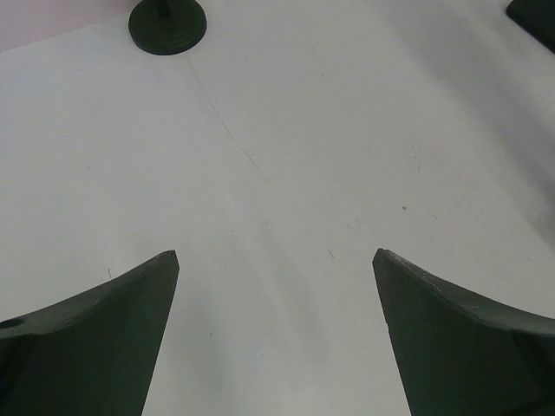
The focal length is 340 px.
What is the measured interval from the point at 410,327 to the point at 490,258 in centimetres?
32.5

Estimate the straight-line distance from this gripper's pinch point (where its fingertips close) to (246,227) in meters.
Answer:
0.236

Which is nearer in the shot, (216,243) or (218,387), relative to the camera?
(218,387)

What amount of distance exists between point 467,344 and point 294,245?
301 mm

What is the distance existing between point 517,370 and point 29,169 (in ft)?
1.632

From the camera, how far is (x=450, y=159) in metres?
0.418

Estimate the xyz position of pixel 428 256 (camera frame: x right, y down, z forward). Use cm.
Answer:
(16.4, 5.0, 37.2)

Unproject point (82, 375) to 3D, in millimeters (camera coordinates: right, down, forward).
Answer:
(-46, 39, 79)

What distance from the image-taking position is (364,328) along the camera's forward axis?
344 mm

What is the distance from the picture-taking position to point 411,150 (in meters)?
0.422

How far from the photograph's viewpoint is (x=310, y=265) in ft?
1.204

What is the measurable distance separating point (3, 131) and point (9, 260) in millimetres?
177

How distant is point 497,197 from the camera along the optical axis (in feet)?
1.310

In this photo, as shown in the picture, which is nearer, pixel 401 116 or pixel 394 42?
pixel 401 116

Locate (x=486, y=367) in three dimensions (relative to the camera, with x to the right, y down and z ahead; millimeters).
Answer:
(42, 32, 69)

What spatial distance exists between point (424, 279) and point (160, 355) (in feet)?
0.999

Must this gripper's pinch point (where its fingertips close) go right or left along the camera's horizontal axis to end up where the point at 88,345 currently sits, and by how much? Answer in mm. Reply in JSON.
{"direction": "left", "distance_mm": 44}

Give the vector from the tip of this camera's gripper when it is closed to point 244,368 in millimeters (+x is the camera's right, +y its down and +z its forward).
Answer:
(-33, 136, 179)

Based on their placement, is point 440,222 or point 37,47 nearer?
point 440,222

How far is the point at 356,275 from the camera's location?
364 mm

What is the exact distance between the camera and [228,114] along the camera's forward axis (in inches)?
17.28

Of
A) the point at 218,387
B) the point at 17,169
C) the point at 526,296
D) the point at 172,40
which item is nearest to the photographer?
the point at 218,387

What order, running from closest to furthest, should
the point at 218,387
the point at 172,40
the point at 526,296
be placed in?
the point at 218,387
the point at 526,296
the point at 172,40

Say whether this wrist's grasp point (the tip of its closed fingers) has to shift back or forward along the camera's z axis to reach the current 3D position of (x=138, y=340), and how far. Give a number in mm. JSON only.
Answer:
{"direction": "back", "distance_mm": 41}

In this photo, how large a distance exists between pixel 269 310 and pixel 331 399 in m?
0.102

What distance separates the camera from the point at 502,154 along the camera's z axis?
421mm

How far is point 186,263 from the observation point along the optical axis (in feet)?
1.201
